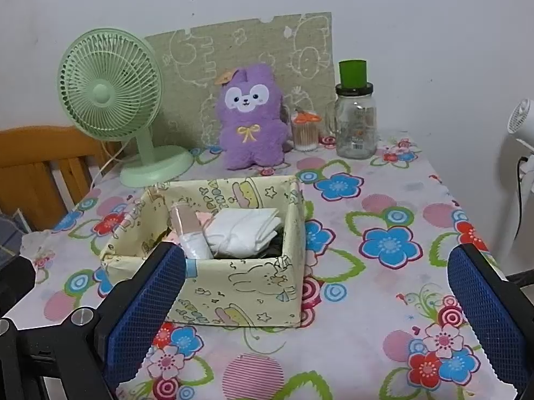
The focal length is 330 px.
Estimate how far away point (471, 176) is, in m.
0.840
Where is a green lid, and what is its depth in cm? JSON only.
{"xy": [352, 71], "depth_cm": 59.0}
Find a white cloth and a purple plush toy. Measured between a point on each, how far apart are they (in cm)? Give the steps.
White cloth: pixel (235, 232), depth ≈ 32.4 cm
Purple plush toy: pixel (253, 135), depth ≈ 62.9 cm
Difference in the image plane ≈ 12.0 cm
Depth difference = 62.9 - 32.4 = 30.5 cm
Straight-line distance = √(difference in the image plane² + depth difference²) = √(12.0² + 30.5²) = 32.8 cm
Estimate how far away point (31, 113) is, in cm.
70.3
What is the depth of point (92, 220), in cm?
50.1
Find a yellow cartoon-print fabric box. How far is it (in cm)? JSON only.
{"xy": [241, 291], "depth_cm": 27.7}
